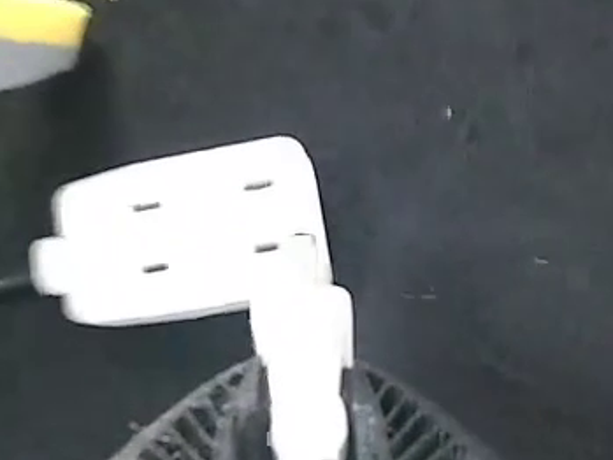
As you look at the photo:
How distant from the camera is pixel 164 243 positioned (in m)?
0.149

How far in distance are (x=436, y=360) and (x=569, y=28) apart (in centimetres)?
7.5

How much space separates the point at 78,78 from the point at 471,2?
0.085 metres

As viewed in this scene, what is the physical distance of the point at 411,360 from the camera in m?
0.160

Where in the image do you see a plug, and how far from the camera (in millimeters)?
[301, 330], 127 millimeters

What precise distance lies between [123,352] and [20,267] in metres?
0.028

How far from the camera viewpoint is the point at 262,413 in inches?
4.73

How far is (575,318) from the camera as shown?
15.9cm

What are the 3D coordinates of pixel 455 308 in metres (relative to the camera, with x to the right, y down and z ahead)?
(0.031, 0.016, 0.161)

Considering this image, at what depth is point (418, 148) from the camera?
16.7 centimetres

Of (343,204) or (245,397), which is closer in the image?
(245,397)

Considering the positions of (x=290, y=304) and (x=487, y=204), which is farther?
(x=487, y=204)

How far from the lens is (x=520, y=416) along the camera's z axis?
15.6cm

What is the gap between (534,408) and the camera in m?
0.156

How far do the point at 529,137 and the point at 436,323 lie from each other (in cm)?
4.4

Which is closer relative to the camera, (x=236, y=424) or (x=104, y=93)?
(x=236, y=424)

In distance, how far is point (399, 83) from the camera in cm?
17.0

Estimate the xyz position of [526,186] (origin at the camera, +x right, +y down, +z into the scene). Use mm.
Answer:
(46, -9, 164)
